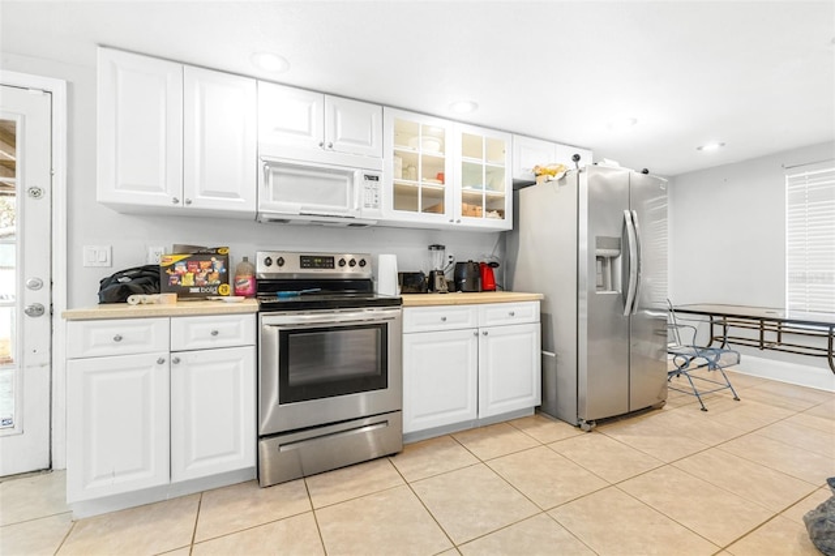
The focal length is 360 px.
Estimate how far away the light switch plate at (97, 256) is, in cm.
216.3
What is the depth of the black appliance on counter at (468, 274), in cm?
303.5
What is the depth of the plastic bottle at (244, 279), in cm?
234.8
